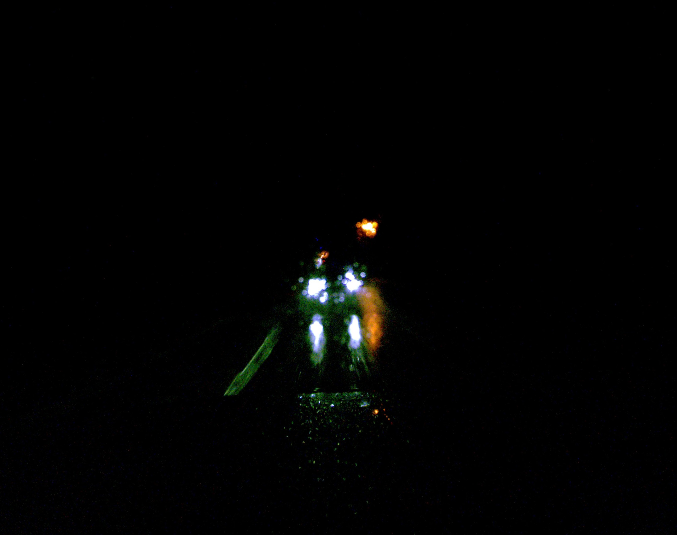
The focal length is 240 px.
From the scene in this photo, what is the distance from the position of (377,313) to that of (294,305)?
431cm

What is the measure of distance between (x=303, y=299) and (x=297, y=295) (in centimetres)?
178

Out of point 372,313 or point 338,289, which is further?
point 338,289

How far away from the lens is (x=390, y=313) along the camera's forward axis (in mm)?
8053

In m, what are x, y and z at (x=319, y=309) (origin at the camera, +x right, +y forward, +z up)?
(-0.76, 9.06, -1.51)

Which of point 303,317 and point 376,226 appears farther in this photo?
point 376,226

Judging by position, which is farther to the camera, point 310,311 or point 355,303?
point 355,303

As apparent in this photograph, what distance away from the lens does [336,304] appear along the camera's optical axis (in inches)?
375

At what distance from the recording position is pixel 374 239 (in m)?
29.2

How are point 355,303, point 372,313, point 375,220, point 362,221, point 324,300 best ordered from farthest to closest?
point 362,221
point 375,220
point 355,303
point 324,300
point 372,313

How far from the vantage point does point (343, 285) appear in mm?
9724

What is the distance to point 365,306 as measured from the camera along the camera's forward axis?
31.4ft

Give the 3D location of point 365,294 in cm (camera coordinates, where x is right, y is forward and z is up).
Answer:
(144, 1355, -140)

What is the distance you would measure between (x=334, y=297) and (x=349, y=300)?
625mm

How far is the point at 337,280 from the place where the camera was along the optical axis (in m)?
9.90

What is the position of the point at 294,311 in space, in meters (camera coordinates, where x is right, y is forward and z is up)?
(-1.80, 9.36, -1.62)

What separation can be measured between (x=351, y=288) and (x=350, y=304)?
0.99m

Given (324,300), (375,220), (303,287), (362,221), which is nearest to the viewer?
(324,300)

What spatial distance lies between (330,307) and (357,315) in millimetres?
1421

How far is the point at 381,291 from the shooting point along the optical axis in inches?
591

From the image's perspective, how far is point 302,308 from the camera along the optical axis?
984 cm

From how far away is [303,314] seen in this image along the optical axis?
882 cm

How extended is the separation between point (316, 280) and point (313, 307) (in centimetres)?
147
